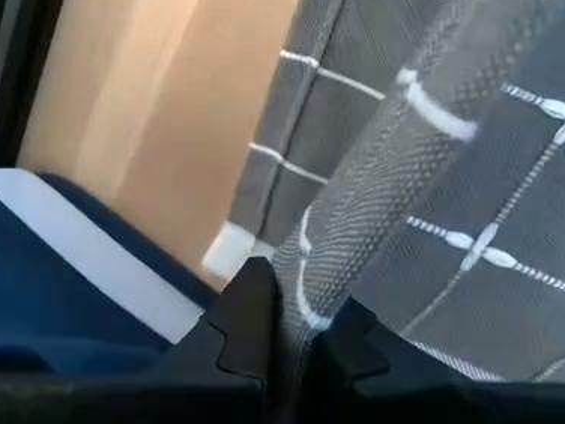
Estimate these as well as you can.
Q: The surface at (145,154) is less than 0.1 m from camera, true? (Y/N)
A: N
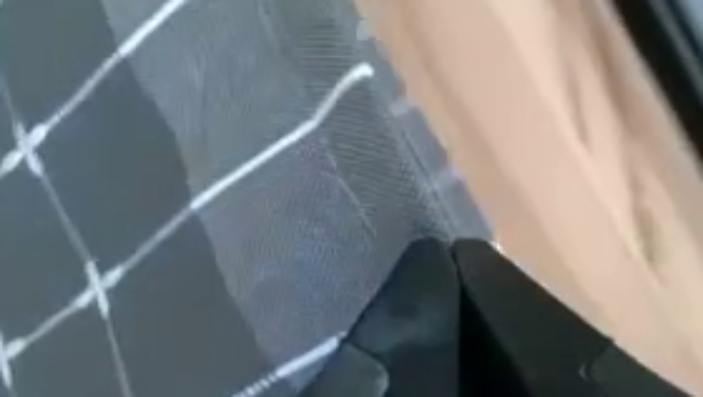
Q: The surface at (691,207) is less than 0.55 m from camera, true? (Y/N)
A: Y
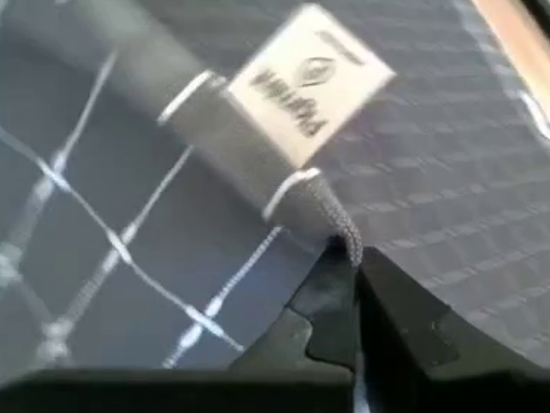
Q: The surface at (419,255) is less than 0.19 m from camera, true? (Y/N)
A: N
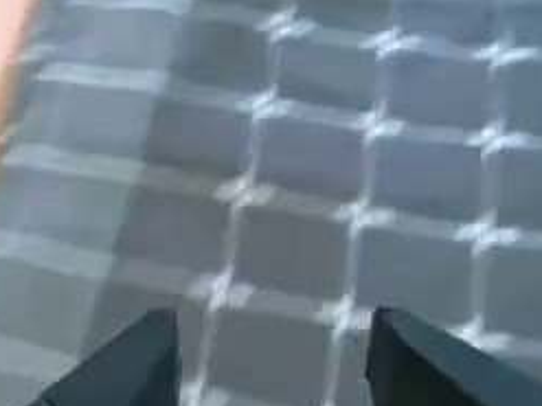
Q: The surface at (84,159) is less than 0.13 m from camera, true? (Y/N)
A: N
